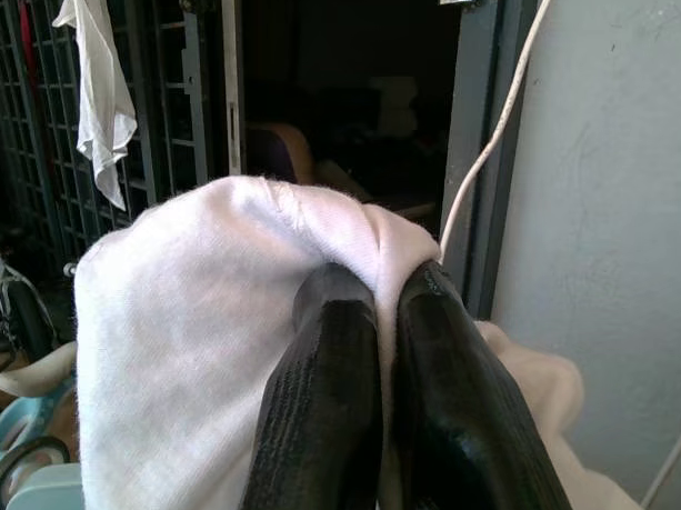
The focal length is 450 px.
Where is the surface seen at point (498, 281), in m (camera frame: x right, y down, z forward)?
(0.245, 0.042, 0.703)

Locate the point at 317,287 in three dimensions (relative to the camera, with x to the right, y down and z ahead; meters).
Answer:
(-0.004, 0.006, 0.081)

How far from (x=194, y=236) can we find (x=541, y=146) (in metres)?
0.609

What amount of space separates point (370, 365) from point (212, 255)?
4.3 cm

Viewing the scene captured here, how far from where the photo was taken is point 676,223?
535mm

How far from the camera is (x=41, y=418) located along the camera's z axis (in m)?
1.181

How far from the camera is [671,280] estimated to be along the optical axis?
554 millimetres

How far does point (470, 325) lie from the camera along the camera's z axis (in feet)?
0.220

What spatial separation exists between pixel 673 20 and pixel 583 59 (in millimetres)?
87

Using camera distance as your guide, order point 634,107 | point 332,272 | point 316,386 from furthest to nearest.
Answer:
1. point 634,107
2. point 332,272
3. point 316,386

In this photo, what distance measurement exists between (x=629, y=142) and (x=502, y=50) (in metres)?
0.188

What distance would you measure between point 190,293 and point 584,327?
66.9cm

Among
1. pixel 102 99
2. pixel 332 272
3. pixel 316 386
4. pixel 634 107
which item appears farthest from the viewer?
pixel 102 99

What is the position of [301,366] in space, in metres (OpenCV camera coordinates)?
(-0.005, 0.016, 0.064)

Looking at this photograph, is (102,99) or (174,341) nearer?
(174,341)

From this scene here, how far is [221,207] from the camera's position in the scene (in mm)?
92

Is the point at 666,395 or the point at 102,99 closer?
the point at 666,395

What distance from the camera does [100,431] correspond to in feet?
0.283

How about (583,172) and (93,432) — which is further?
(583,172)

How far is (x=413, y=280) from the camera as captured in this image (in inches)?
3.03

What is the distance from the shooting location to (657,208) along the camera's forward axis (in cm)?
54.2

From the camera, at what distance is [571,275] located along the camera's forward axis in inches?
24.82

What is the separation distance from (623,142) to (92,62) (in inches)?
46.92
